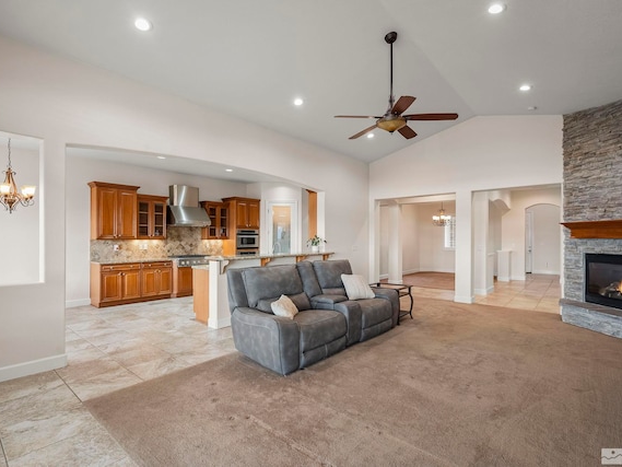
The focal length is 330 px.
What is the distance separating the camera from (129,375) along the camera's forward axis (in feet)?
10.9

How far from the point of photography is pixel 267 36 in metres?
3.62

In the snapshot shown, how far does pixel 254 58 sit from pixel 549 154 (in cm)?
522

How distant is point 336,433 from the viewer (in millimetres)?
2311

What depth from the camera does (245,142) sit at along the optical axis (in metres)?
5.48

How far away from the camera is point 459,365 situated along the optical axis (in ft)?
11.5

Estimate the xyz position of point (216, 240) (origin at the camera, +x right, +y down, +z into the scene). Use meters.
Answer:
(-2.43, 0.17, 8.70)

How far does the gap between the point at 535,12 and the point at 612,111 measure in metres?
2.97

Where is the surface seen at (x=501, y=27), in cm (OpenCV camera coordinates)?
(196, -211, 339)

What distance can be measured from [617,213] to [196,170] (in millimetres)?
7722

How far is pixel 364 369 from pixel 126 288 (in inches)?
207

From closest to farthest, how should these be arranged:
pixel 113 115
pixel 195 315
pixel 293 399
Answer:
pixel 293 399 → pixel 113 115 → pixel 195 315

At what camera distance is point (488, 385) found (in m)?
3.02

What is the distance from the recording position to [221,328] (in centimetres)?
492

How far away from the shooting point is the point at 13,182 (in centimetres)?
486

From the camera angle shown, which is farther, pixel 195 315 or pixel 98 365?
pixel 195 315

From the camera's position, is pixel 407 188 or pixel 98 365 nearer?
pixel 98 365

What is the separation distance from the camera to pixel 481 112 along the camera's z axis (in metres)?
6.19

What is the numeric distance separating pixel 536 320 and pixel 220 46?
19.7ft

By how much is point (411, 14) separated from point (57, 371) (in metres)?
5.18

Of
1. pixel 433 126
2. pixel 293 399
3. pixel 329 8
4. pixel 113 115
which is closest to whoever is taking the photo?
pixel 293 399

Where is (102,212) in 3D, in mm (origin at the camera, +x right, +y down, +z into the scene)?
(-4013, -399, 6503)

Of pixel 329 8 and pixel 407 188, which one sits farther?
pixel 407 188
